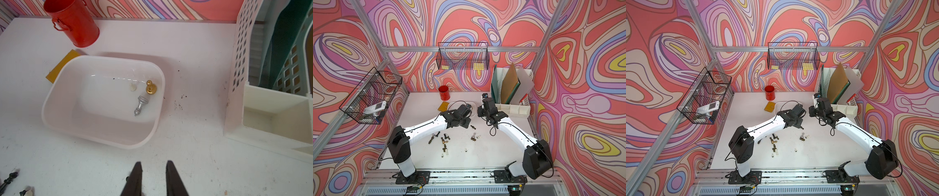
The red cup @ (x=71, y=18) and the organiser @ (x=274, y=115): which is further from the camera?
A) the red cup B) the organiser
=> A) the red cup
is the spot at (x=13, y=182) further away than 600 mm from cam
A) Yes B) No
=> B) No
What depth does the camera see the spot at (x=162, y=4) at?
A) 625 mm B) 1435 mm C) 412 mm D) 947 mm
=> C) 412 mm
Hey, which is nearer the camera, the spot at (x=201, y=41) or the spot at (x=239, y=184)?
A) the spot at (x=239, y=184) B) the spot at (x=201, y=41)
=> A) the spot at (x=239, y=184)
From where this photo was taken, how far away is the spot at (x=212, y=19)?
A) 1300 mm B) 741 mm C) 240 mm D) 422 mm
=> D) 422 mm
How far does the spot at (x=35, y=155) lie from the point of view of this shot?
A) 323 mm B) 174 mm C) 600 mm
=> A) 323 mm
